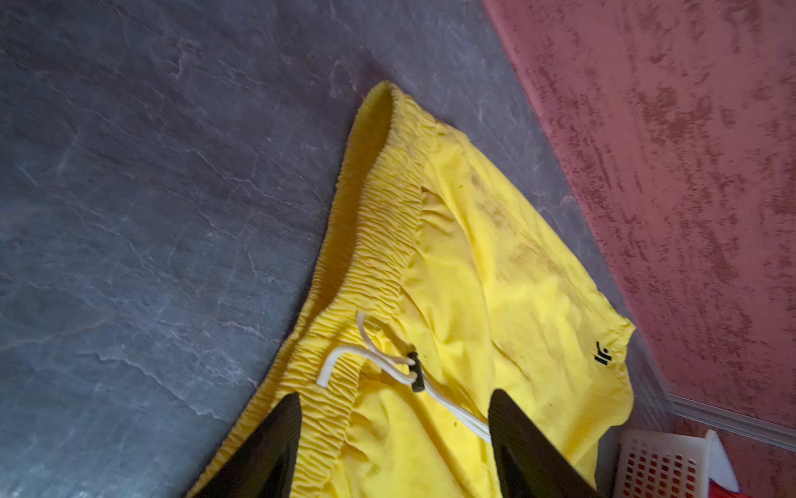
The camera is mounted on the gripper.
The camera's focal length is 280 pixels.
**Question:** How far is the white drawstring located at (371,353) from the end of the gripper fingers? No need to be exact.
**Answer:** roughly 0.07 meters

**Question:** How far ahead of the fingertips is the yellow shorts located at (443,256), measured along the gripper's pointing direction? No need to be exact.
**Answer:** It's 0.12 meters.

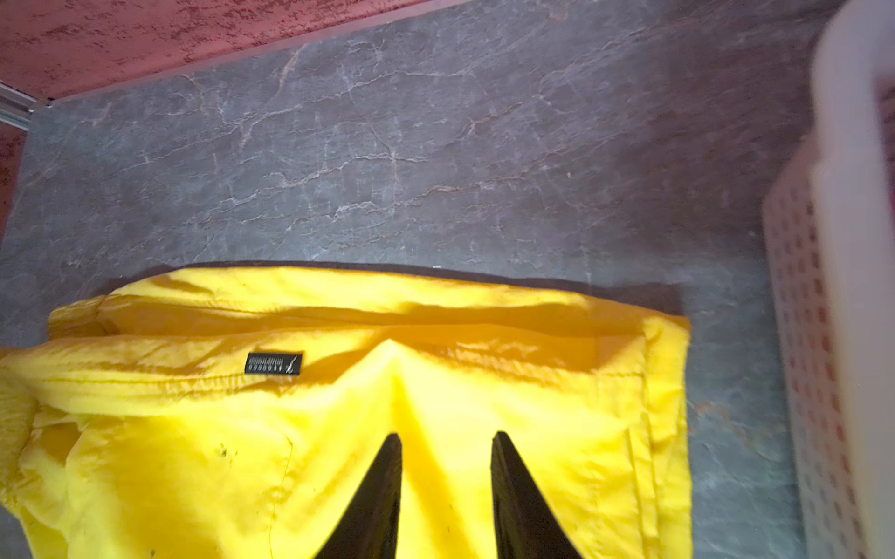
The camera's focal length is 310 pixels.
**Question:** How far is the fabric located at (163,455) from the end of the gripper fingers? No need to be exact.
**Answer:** roughly 0.28 meters

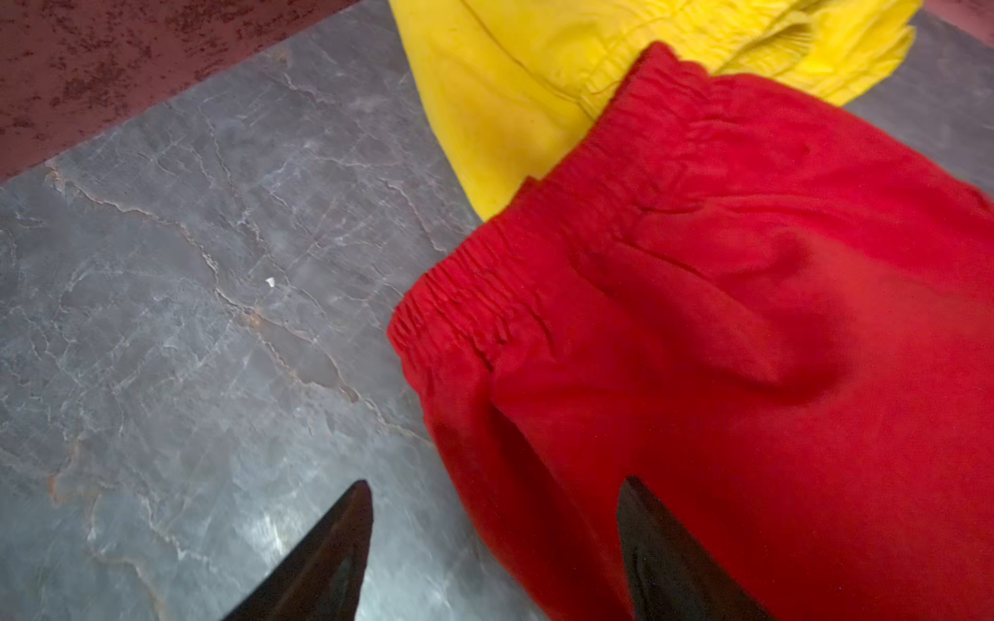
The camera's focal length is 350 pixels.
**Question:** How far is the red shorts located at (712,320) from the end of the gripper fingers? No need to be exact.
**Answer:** roughly 0.11 meters

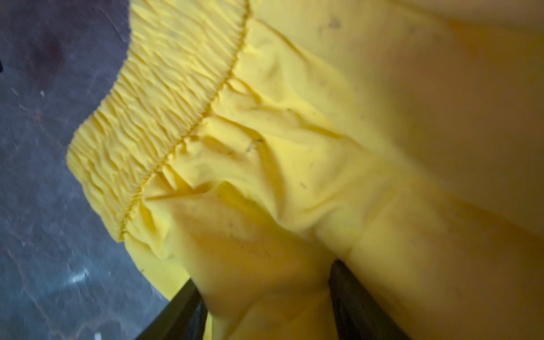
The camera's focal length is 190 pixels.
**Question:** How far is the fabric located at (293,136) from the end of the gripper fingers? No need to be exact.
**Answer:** roughly 0.06 meters

